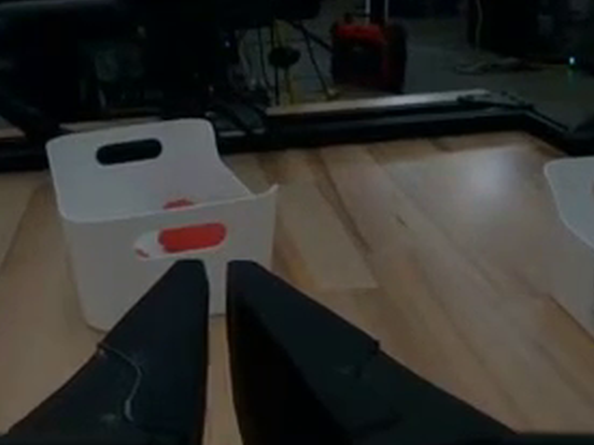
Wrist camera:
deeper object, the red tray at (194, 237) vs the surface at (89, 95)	The surface at (89, 95)
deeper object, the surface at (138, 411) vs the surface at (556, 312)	The surface at (556, 312)
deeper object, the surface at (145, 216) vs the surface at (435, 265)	The surface at (435, 265)
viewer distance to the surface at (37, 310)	458 mm
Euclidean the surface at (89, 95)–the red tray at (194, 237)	685 mm
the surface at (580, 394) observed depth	400 mm
